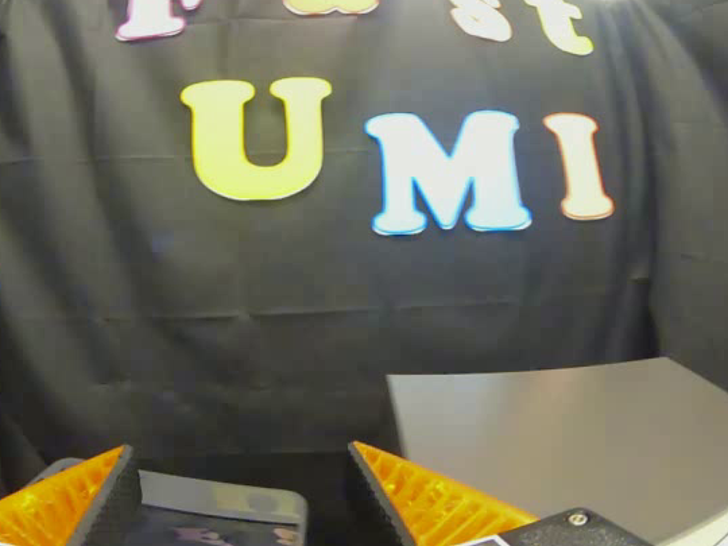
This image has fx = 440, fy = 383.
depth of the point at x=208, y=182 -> 88.9 centimetres or so.
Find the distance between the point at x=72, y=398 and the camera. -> That's 75.0 centimetres.
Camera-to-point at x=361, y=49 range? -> Roughly 93.2 centimetres from the viewpoint.
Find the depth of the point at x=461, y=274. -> Close to 97.7 centimetres.
